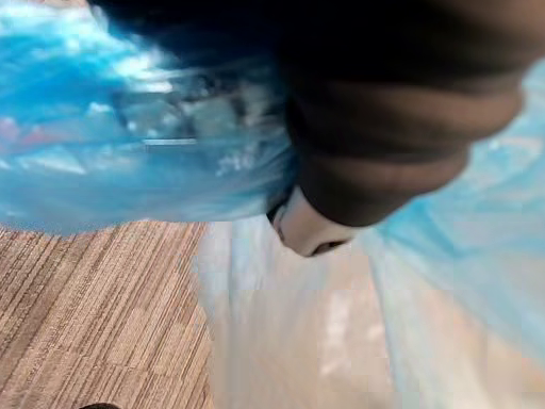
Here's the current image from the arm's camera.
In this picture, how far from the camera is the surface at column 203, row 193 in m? 0.085 m
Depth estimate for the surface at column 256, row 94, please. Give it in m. 0.072 m
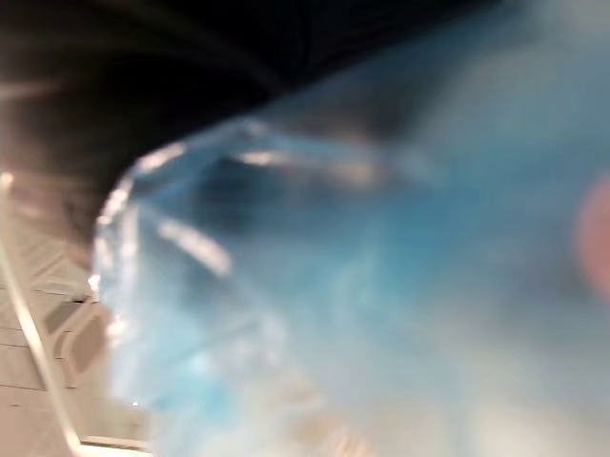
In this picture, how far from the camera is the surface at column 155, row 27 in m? 0.041 m
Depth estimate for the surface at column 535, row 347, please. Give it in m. 0.101 m
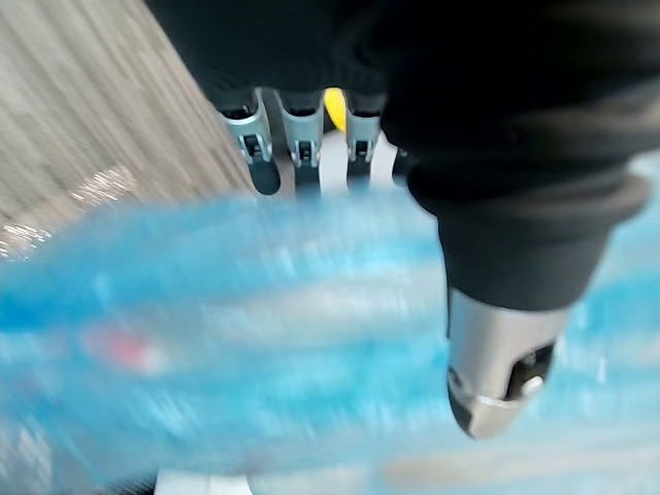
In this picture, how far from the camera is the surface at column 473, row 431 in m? 0.070 m
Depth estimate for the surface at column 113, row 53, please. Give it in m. 0.778 m
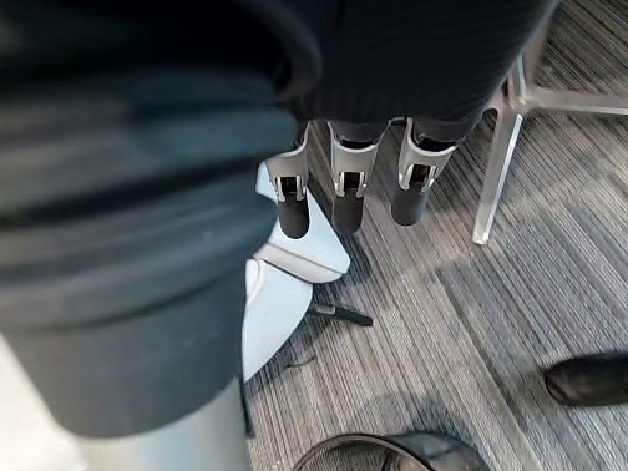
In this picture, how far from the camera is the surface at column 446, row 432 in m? 0.554 m
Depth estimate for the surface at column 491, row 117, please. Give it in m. 0.649 m
